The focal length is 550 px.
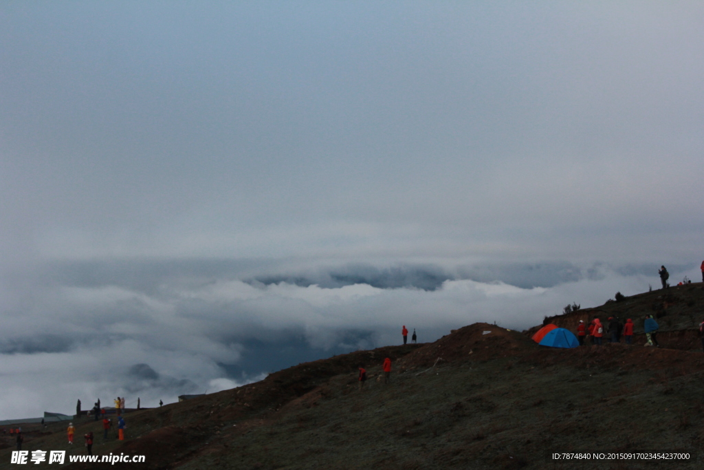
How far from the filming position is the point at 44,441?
135 feet

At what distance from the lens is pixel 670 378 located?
844 inches

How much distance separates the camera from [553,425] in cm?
1936

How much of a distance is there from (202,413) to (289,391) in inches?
257

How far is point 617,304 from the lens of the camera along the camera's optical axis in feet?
165

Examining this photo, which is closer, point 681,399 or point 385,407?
point 681,399

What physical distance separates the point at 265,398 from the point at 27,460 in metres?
15.5

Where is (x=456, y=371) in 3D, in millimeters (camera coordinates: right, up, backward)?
(6304, -8185, -32969)

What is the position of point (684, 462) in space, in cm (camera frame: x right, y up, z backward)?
(863, -591, -1423)

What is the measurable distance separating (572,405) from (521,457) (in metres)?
5.57

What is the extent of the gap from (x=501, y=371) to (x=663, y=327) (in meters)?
15.9

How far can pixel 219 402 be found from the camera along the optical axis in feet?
135

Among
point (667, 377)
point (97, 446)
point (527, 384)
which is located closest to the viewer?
point (667, 377)

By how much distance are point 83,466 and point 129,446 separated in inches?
92.6

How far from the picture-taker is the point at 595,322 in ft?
101

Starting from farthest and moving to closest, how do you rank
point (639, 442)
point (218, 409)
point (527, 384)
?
1. point (218, 409)
2. point (527, 384)
3. point (639, 442)

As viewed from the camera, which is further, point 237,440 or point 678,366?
point 237,440

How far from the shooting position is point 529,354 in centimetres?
3164

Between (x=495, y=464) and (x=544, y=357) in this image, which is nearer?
(x=495, y=464)

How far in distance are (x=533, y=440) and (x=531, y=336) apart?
25527mm

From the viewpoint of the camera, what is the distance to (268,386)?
4216 cm

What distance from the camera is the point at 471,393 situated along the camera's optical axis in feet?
92.2

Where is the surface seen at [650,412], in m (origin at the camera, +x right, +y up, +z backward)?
(9.85, -5.86, -18.12)
